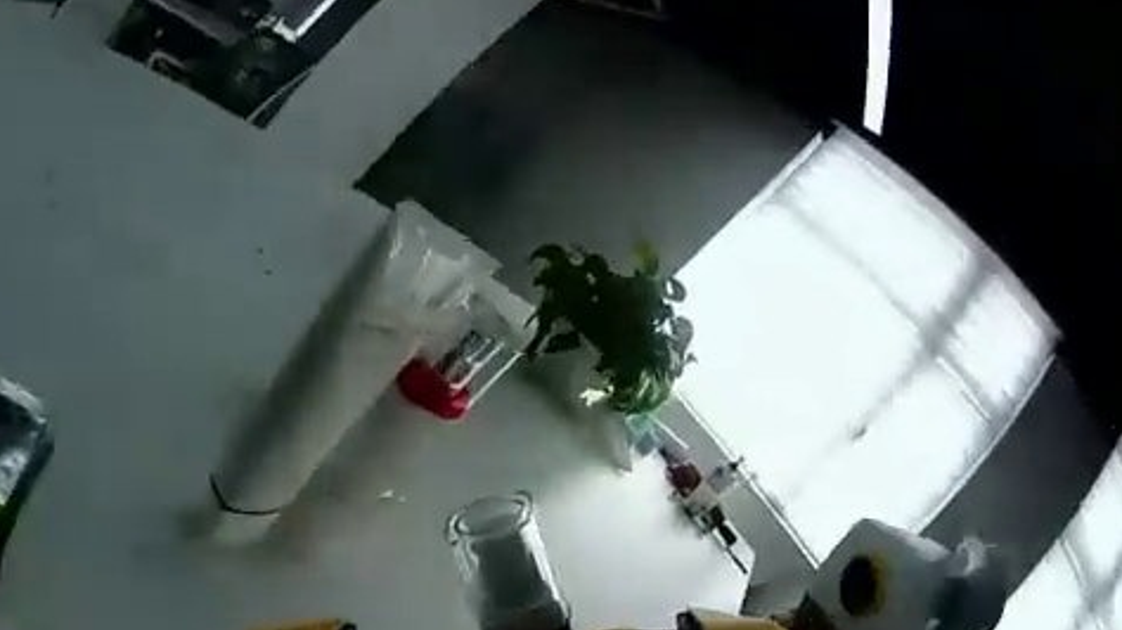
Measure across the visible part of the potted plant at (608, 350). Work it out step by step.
Actual size ≈ 26.9 cm
Endpoints: (606, 405), (613, 270)
Size in pixels = √((613 − 606)² + (405 − 270)²) = 135 px
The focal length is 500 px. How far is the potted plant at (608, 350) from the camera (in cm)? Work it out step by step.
Distance from the camera = focal length × actual size / size in pixels = 500 × 26.9 / 135 = 99.6 cm
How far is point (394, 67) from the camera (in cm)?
227.4
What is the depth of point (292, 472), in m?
0.199
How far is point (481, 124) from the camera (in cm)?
315.6
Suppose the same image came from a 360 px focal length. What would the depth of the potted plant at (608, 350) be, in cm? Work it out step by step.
Distance from the camera = focal length × actual size / size in pixels = 360 × 26.9 / 135 = 71.7 cm
